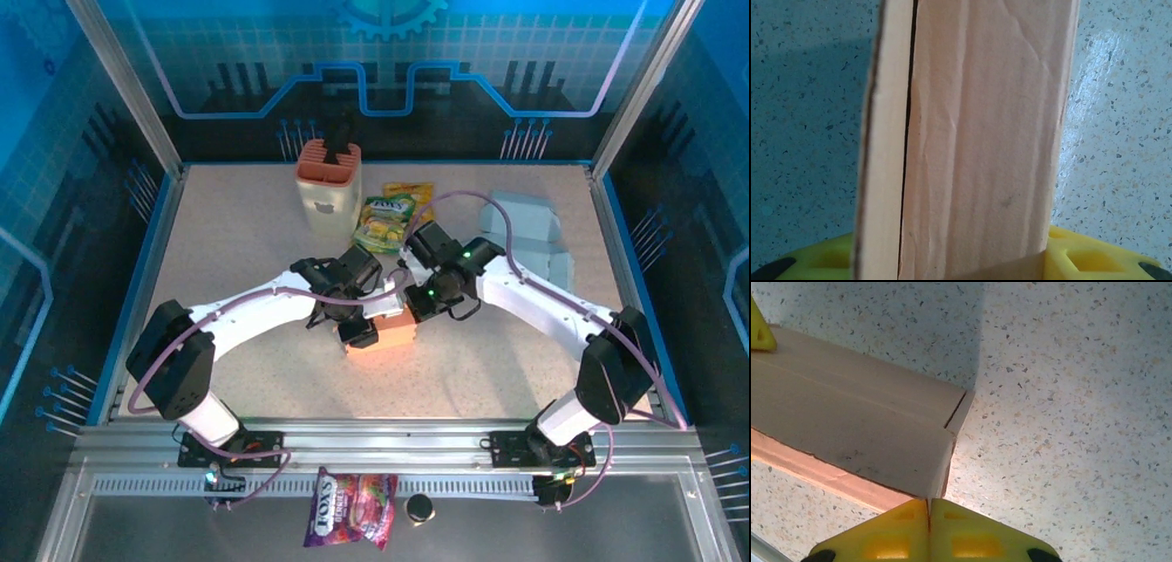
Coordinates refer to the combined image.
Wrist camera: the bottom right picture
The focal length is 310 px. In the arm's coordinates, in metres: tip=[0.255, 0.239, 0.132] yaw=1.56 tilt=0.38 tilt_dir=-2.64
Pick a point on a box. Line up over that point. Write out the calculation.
Box: at (830, 422)
Going straight down, the gripper lands at: (964, 429)
Gap right in the picture ≈ -0.035 m
Gap up in the picture ≈ 0.026 m
Picture right, in the arm's axes = (cos(yaw), sin(yaw)) = (cos(1.56), sin(1.56)) = (0.011, 1.000)
Picture up, in the arm's axes = (-sin(yaw), cos(yaw)) = (-1.000, 0.011)
Move = gap right × picture right + gap up × picture up = -0.035 × (0.011, 1.000) + 0.026 × (-1.000, 0.011) = (-0.026, -0.035) m
Goal = tip + move = (0.255, 0.239) + (-0.026, -0.035) = (0.229, 0.204) m
Length of the move = √((-0.026)² + (-0.035)²) = 0.044 m
Lined up before moving (within 0.02 m)? 0.044 ≥ 0.02, so no
